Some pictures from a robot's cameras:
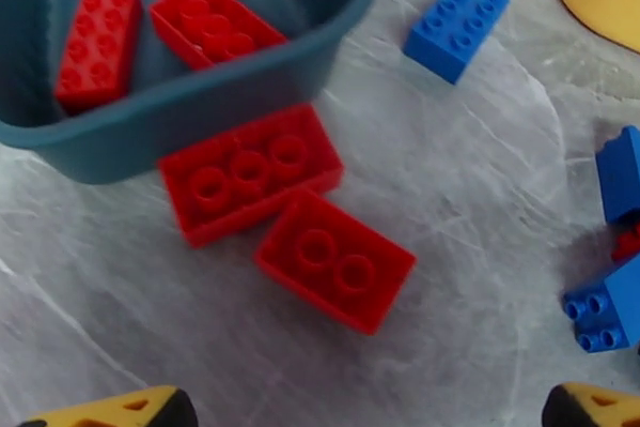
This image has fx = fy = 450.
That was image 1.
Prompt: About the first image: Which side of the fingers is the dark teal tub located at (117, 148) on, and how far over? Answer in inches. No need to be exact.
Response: Left by 3 inches.

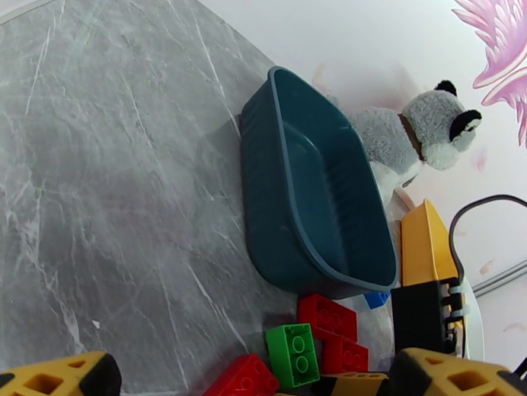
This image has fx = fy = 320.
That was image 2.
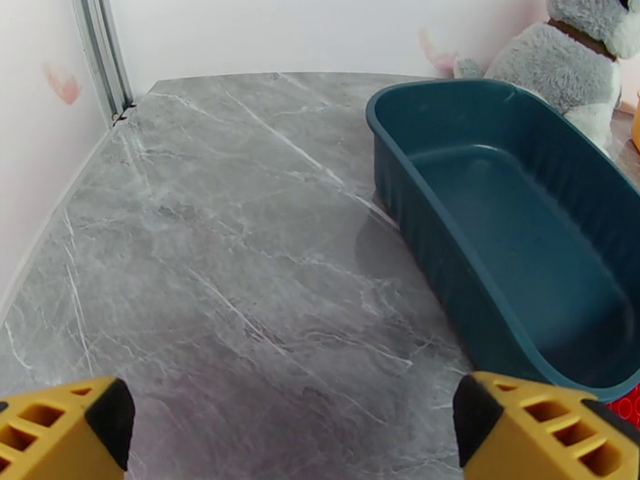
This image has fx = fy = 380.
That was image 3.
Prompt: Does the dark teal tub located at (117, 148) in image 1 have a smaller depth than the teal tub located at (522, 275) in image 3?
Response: Yep.

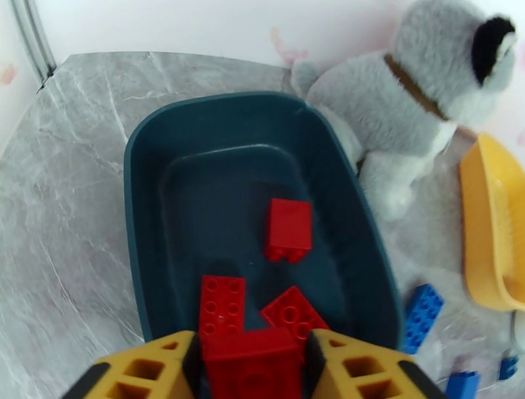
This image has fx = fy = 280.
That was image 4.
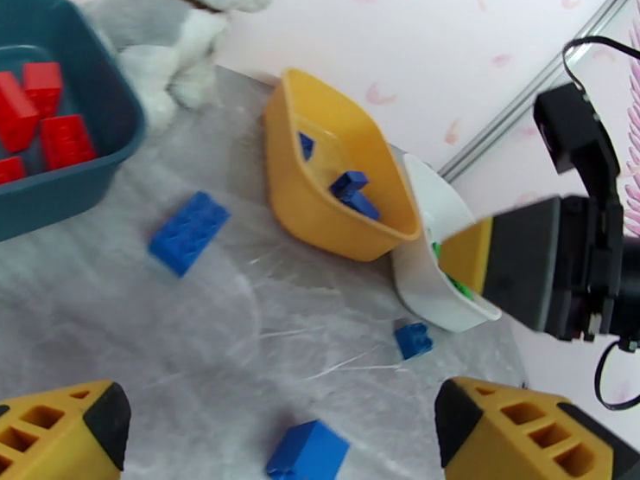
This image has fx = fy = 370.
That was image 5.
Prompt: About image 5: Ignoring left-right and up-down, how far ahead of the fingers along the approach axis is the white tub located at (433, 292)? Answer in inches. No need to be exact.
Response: 8 inches.

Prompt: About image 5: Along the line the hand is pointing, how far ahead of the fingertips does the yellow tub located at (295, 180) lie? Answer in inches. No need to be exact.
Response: 9 inches.

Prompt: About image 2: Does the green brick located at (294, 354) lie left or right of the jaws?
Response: Right.

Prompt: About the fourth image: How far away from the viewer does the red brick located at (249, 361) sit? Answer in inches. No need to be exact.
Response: 3 inches.

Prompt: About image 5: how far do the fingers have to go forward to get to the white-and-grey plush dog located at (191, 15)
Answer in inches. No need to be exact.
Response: 9 inches.

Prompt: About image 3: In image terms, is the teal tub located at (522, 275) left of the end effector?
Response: Nope.

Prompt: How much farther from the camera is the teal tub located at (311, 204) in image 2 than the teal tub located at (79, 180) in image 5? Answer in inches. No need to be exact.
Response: 7 inches.

